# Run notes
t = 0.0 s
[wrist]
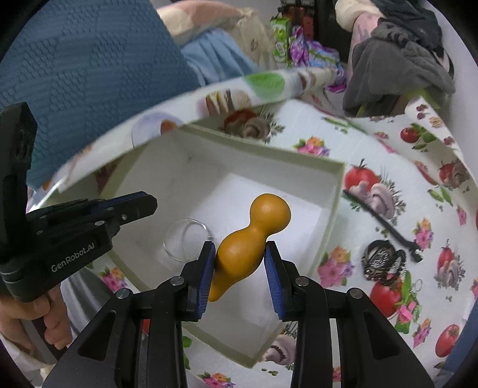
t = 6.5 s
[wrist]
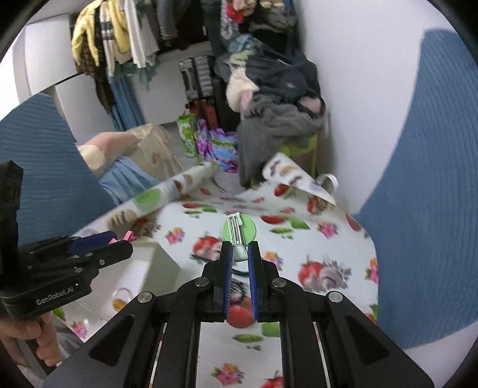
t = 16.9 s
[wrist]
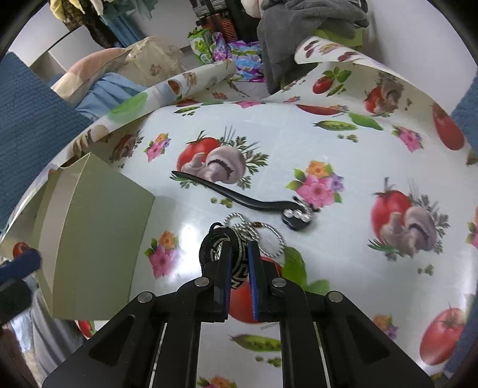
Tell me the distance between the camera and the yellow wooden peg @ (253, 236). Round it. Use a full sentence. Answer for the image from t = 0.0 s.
The distance from the camera to the yellow wooden peg @ (253, 236) comes out to 0.11 m.
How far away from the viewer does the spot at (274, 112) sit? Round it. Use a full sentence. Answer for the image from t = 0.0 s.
The spot at (274, 112) has a depth from the camera of 0.31 m.
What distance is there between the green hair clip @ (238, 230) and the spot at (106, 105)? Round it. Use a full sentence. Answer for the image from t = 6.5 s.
The estimated distance from the spot at (106, 105) to the green hair clip @ (238, 230) is 1.90 m.
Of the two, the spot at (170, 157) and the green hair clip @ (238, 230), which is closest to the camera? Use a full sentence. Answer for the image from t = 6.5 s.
Measured from the camera, the closer of the spot at (170, 157) and the green hair clip @ (238, 230) is the green hair clip @ (238, 230).
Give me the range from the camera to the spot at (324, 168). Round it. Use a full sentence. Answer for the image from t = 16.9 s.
Measured from the camera, the spot at (324, 168) is 0.18 m away.
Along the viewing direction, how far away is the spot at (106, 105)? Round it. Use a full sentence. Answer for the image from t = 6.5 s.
Relative to the camera, the spot at (106, 105) sits at a depth of 1.23 m.
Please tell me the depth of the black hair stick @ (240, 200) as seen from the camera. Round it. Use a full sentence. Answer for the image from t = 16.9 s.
The distance from the camera to the black hair stick @ (240, 200) comes out to 0.18 m.
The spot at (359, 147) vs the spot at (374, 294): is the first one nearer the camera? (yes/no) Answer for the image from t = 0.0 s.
No.
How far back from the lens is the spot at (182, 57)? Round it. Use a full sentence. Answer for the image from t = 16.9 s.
Looking through the camera, the spot at (182, 57) is about 0.61 m away.
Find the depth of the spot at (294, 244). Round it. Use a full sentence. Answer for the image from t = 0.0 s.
The picture puts the spot at (294, 244) at a depth of 0.22 m.
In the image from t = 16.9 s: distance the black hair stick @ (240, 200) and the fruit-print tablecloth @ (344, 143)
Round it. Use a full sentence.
As the crow flies, the black hair stick @ (240, 200) to the fruit-print tablecloth @ (344, 143) is 0.14 m.
